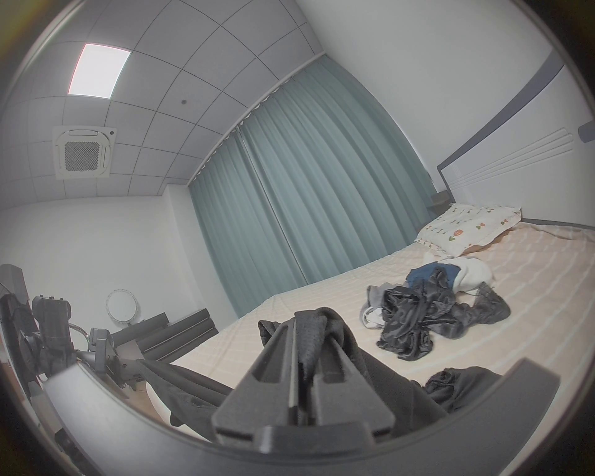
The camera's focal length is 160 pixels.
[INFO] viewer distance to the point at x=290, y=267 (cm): 200.7
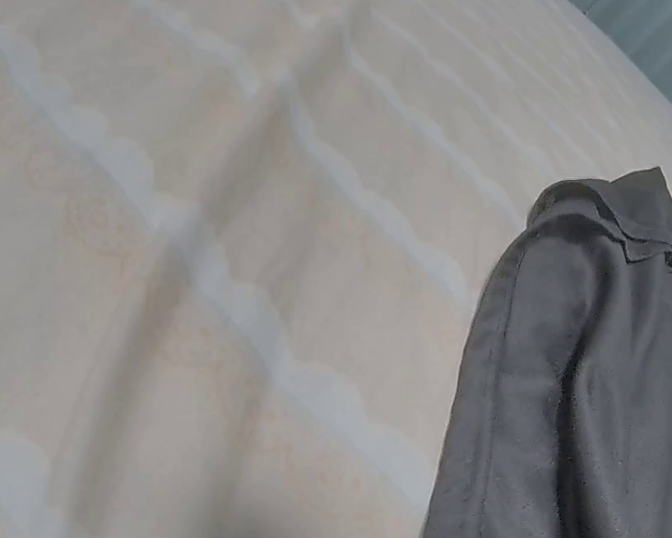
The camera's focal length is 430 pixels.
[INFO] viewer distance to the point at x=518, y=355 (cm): 14.3
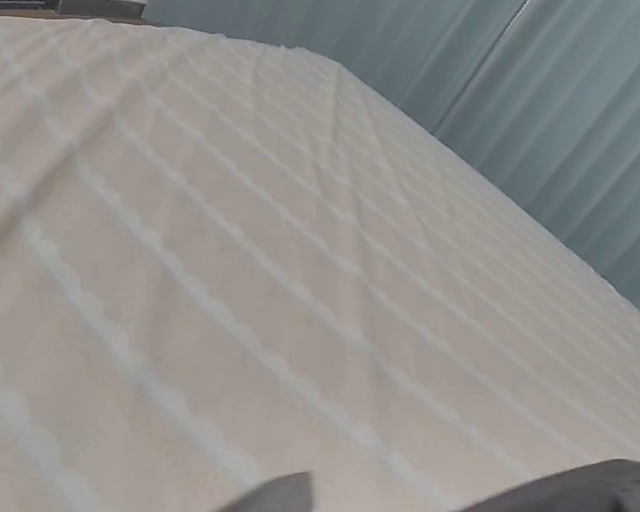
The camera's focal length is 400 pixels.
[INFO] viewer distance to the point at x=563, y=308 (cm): 60.3
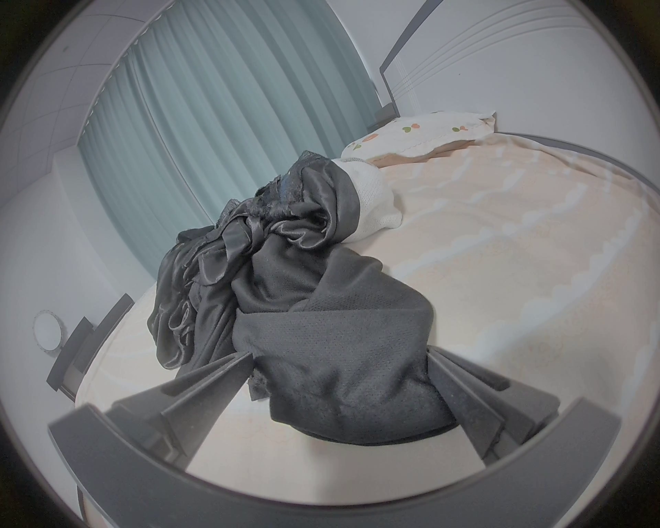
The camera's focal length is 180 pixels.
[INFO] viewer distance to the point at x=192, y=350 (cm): 16.1
